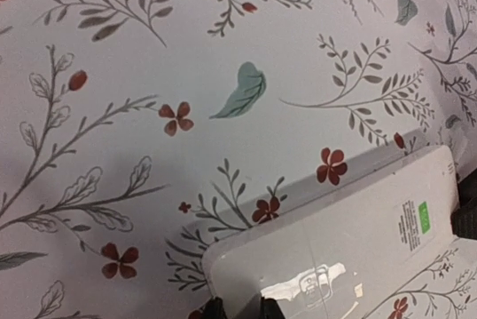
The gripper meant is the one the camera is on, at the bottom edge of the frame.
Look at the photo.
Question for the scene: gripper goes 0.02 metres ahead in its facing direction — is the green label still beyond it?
yes
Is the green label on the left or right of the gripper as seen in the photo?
right
